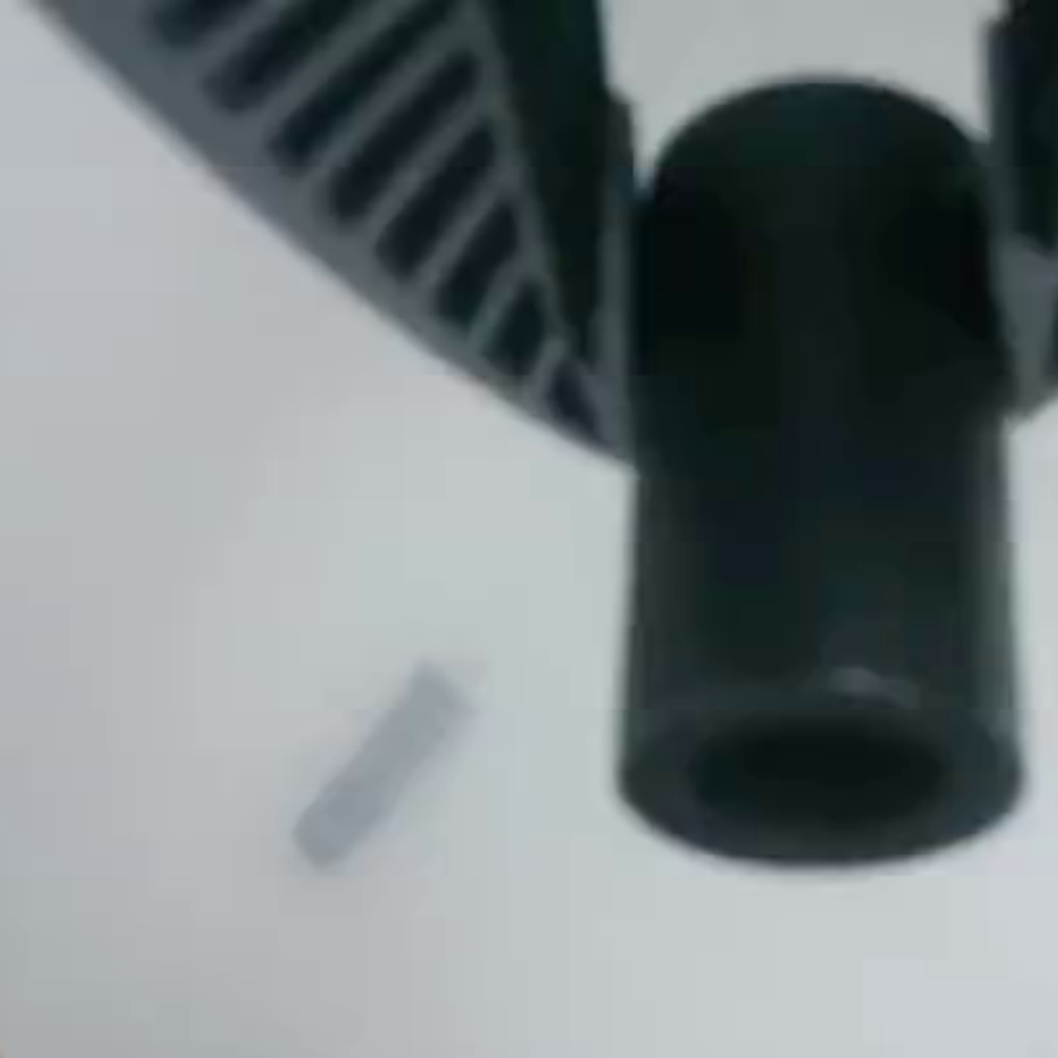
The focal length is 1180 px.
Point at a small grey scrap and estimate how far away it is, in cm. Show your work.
Location: (376, 762)
Edge pixels: (311, 859), (452, 681)
Apparent span = √((452 - 311)² + (859 - 681)²) = 227 px
Actual span ≈ 4.9 cm
Distance from the camera = focal length · actual span / apparent span = 1180 · 4.9 / 227 = 25.5 cm
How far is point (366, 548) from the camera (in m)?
0.251
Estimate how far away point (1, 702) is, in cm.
24.7
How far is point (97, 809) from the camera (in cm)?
25.2
